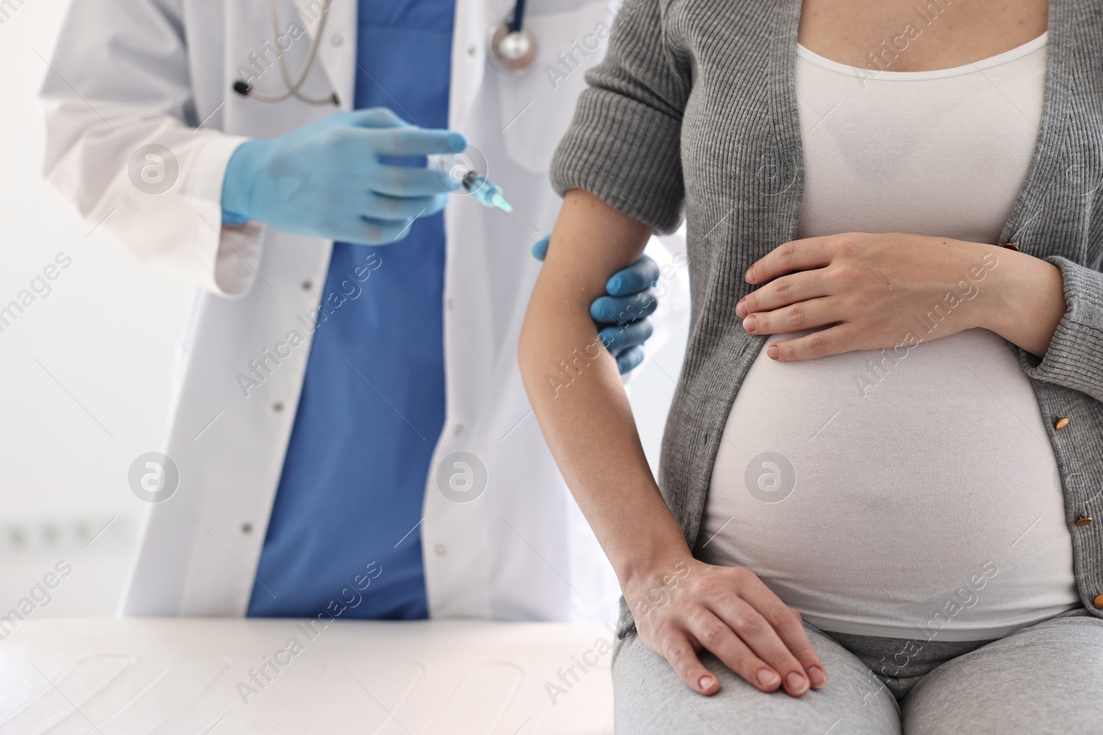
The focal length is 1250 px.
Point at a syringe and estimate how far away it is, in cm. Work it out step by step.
Pixel: (475, 182)
Endpoints: (429, 156), (538, 231)
Apparent span = sqrt((538 - 429)^2 + (231 - 156)^2) = 132 px
Real span: about 12.3 cm
Distance from the camera = focal length * real span / apparent span = 1250 * 12.3 / 132 = 116.5 cm
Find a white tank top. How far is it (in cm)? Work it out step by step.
Pixel: (922, 421)
Endpoints: (887, 633), (922, 75)
Apparent span = sqrt((922 - 887)^2 + (633 - 75)^2) = 559 px
Real span: about 38.5 cm
Distance from the camera = focal length * real span / apparent span = 1250 * 38.5 / 559 = 86.1 cm
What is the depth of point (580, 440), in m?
0.942
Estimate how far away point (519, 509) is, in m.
1.272
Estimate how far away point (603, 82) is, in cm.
101.4
